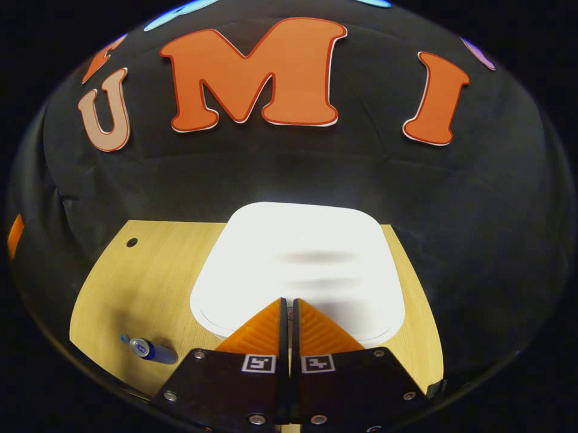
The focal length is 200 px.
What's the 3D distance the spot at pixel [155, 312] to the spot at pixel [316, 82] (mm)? Close to 679 mm.
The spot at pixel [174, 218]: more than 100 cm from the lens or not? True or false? false
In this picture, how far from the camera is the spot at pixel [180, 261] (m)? The spot at pixel [180, 261] sits about 0.490 m away.
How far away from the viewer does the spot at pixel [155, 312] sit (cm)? It's 34.1 cm away.
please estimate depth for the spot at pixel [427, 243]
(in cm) I'd estimate 53.0 cm.
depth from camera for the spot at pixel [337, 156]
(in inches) It's 15.9 in away.
